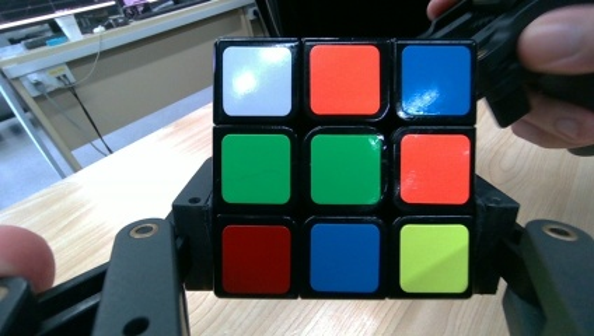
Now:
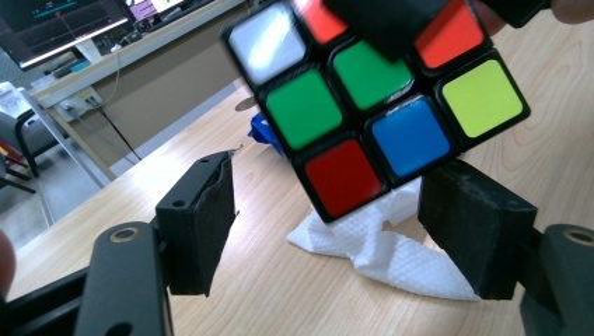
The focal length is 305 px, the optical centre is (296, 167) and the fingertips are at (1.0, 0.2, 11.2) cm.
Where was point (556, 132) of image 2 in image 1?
[526, 176]
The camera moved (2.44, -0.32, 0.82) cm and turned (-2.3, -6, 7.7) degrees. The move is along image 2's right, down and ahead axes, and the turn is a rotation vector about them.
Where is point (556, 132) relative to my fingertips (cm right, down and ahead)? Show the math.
Same point in image 1: (526, 176)
Lens distortion: small
With the camera's turn undone = (526, 176) rotated by (2.3, 6, -7.7) degrees = (579, 128)
Shift in x = 579 − 556 = 23 px
Pixels from centre = 579 − 296 = 283 px
Depth = (focal length × move right − pixels from centre × move ahead) ÷ shift = (305 × 2.44 − 283 × 0.82) ÷ 23 = (744.2 − 232.06) ÷ 23 = 512.14 ÷ 23 = 22.3 cm
Right of the camera ≈ 19.3 cm
Down from the camera ≈ -2.6 cm
From the fingertips = (right, down, depth) − fingertips = (19.3, -2.6, 22.3) − (1.0, 0.2, 11.2) = (18.3, -2.8, 11.1) cm
Between the fingers? no
